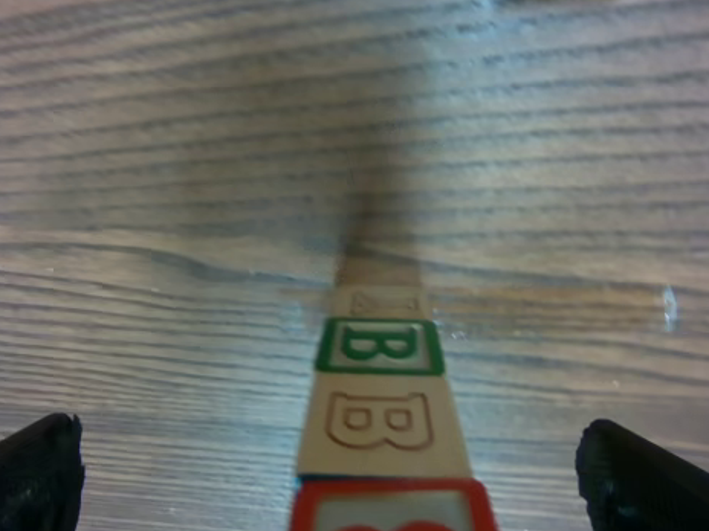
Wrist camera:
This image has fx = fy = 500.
Q1. How far does the camera sit from the surface at <702, 389>?
[A] 0.379 m
[B] 0.173 m
[C] 0.830 m
A1. B

Q2. What's the distance to the surface at <185, 217> from the camera position?
[A] 0.054 m
[B] 0.112 m
[C] 0.160 m
[D] 0.078 m
A2. C

Q3. As seen in the photo, which lies farther from the camera: the surface at <645, 467> or the surface at <332, 156>?
[A] the surface at <332, 156>
[B] the surface at <645, 467>
A3. A

Q4. depth from camera for the surface at <474, 72>
[A] 0.102 m
[B] 0.143 m
[C] 0.072 m
A4. B

Q5. What depth does the camera see the surface at <214, 177> at?
[A] 0.253 m
[B] 0.156 m
A5. B

Q6. What's the range from the camera to the surface at <135, 156>?
[A] 0.868 m
[B] 0.488 m
[C] 0.275 m
[D] 0.155 m
A6. D

Q7. What is the distance between the surface at <214, 177> and the surface at <474, 72>, measured point to point?
[A] 0.084 m
[B] 0.179 m
[C] 0.380 m
[D] 0.806 m
A7. A

